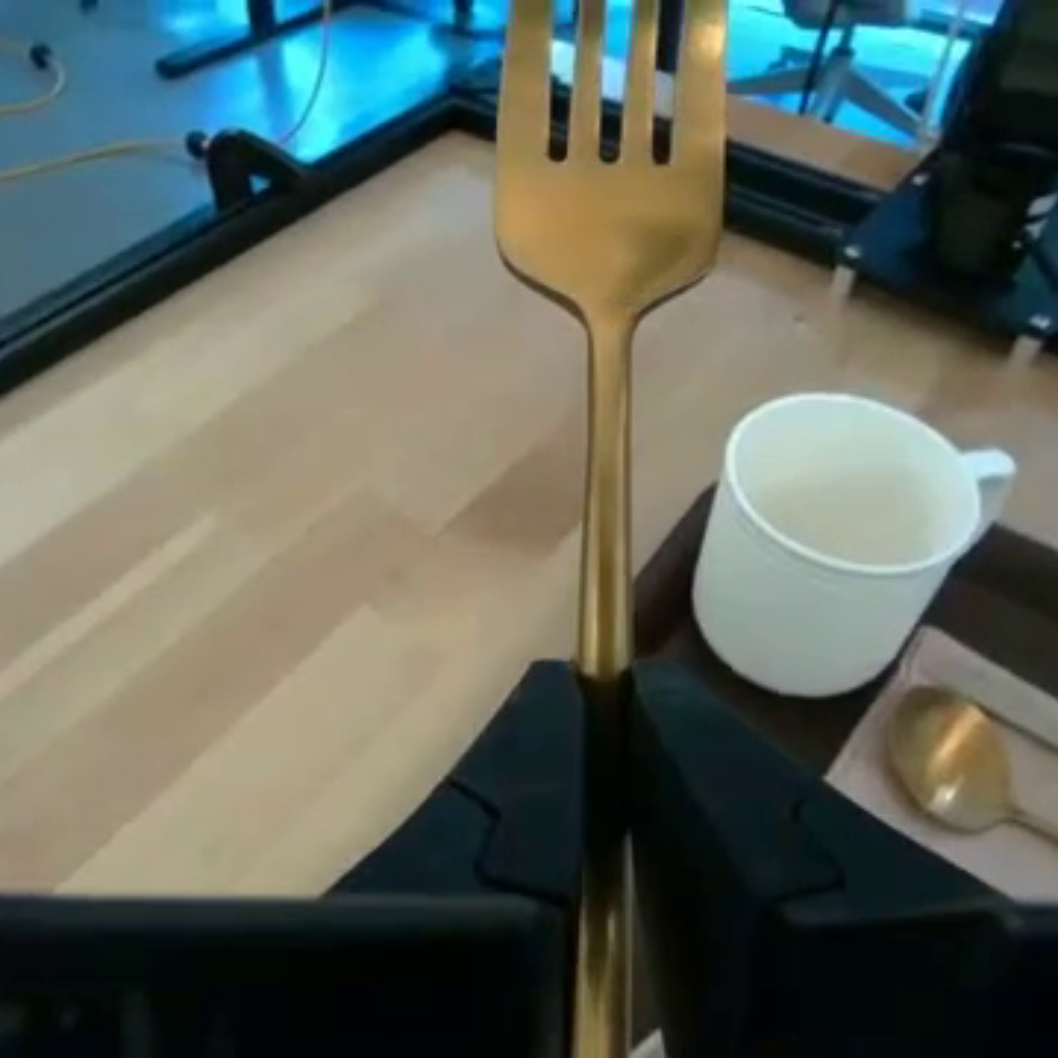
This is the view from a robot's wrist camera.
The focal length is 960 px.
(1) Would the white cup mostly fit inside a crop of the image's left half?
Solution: No.
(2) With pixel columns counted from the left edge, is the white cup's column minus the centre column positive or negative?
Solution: Positive.
